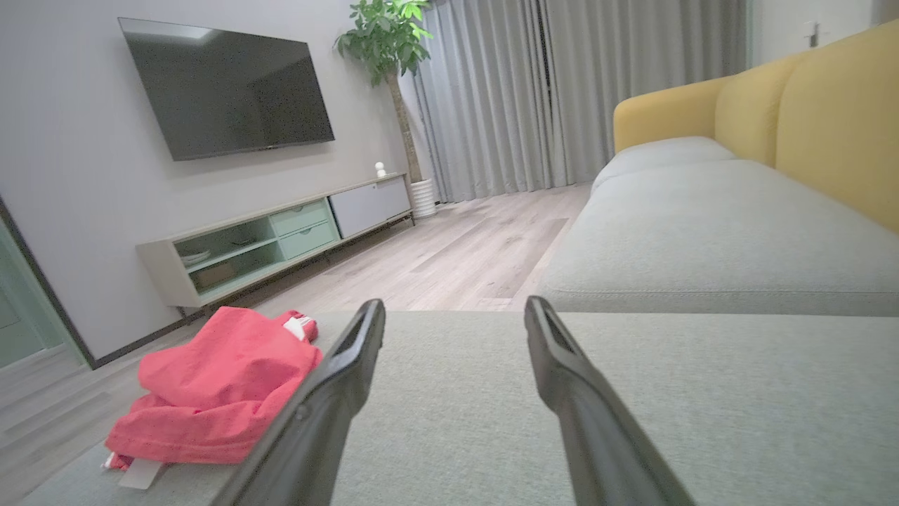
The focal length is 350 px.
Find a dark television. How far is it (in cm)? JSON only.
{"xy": [232, 88], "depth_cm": 207.9}
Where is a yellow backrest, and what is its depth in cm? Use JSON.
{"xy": [747, 111], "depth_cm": 138.8}
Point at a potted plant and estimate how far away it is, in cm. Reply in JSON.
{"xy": [382, 43], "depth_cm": 287.0}
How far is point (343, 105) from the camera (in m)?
2.947
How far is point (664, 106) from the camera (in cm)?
221.5
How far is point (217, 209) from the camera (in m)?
2.090
